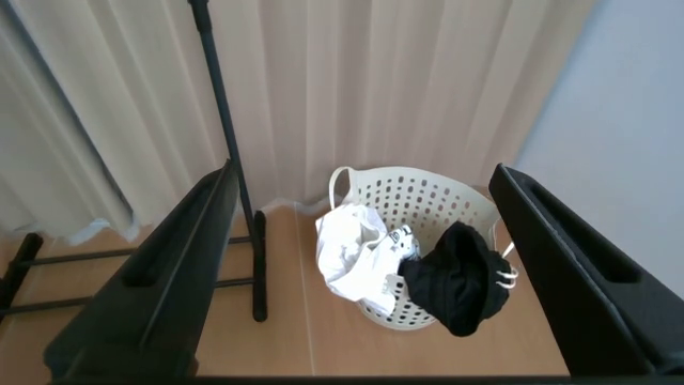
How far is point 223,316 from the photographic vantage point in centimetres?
102.2

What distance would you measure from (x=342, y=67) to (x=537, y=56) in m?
0.585

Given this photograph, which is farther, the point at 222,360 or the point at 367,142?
the point at 367,142

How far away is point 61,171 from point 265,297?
74.3 cm

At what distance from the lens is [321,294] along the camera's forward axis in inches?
42.68

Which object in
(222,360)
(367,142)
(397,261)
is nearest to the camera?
(397,261)

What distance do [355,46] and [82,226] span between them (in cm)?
110.4

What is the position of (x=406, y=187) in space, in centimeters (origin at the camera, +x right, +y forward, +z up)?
(20.4, 106.2, 1.8)

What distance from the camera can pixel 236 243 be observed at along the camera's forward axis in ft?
3.950

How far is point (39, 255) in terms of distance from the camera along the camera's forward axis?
1.149 m

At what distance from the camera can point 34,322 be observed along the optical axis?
3.244 ft

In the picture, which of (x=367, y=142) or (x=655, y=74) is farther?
(x=367, y=142)

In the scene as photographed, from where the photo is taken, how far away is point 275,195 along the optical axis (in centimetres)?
130.0

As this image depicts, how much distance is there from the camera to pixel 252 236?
1.050 meters

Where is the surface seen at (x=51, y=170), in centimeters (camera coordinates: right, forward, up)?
(-87.3, 104.2, 7.0)

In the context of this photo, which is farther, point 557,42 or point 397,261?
point 557,42

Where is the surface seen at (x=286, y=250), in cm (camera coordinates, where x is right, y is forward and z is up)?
(-18.1, 119.6, -19.7)

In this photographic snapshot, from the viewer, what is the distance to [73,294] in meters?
1.052

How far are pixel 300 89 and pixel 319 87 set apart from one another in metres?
0.052

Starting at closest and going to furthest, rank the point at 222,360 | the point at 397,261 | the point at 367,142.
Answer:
the point at 397,261 < the point at 222,360 < the point at 367,142

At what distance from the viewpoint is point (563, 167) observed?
3.554 ft

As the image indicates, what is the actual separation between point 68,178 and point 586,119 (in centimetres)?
157.3

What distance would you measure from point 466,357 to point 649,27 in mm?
937
